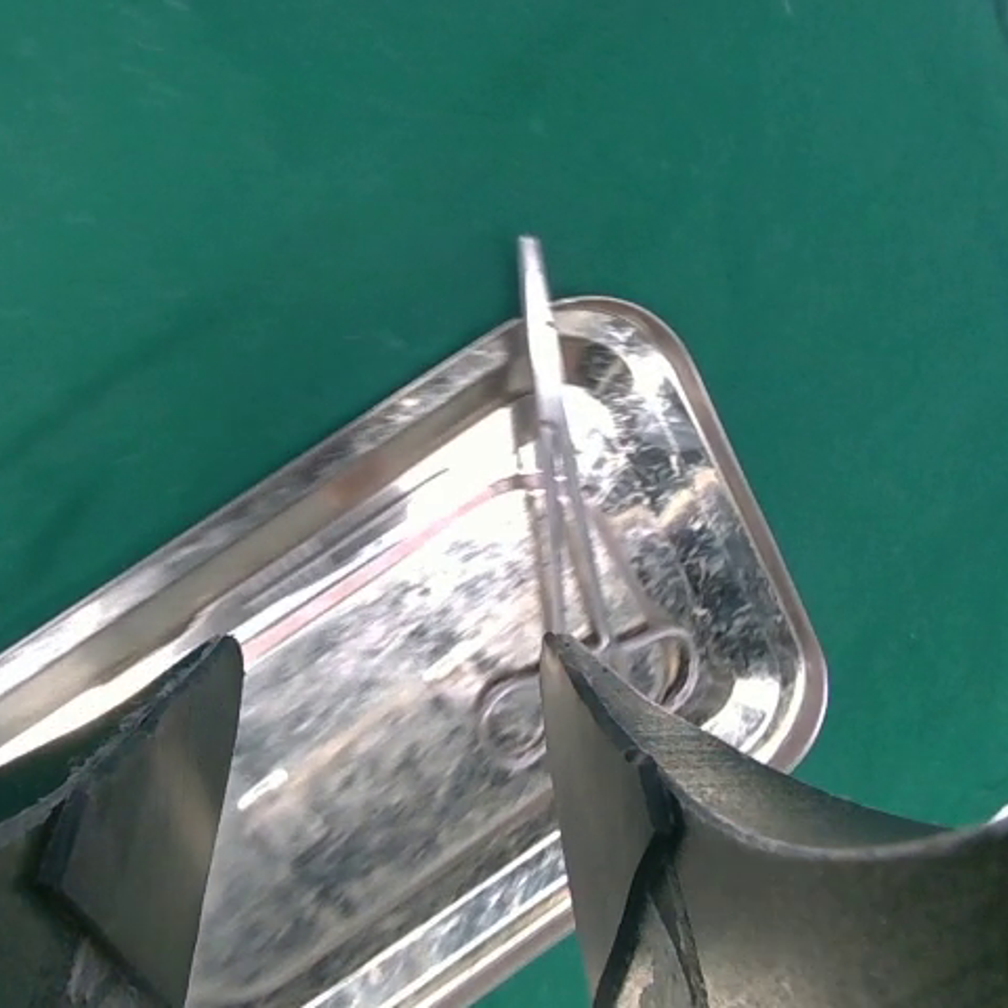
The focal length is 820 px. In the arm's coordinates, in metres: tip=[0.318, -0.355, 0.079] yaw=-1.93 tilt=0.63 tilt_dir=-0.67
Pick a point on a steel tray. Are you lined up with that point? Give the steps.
Steel tray: at (389, 872)
Where the gripper would land if it went straight down: (347, 549)
Error right in the picture ≈ 0.011 m
Error up in the picture ≈ -0.098 m
Picture right, in the arm's axes = (cos(yaw), sin(yaw)) = (cos(-1.93), sin(-1.93)) = (-0.352, -0.936)
Picture up, in the arm's axes = (-sin(yaw), cos(yaw)) = (0.936, -0.352)
Move = error right × picture right + error up × picture up = 0.011 × (-0.352, -0.936) + (-0.098) × (0.936, -0.352) = (-0.096, 0.024) m
Target = tip + move = (0.318, -0.355) + (-0.096, 0.024) = (0.222, -0.331) m
Distance to move = √((-0.096)² + 0.024²) = 0.099 m
Lined up (within 0.02 m)? 0.099 ≥ 0.02, so no
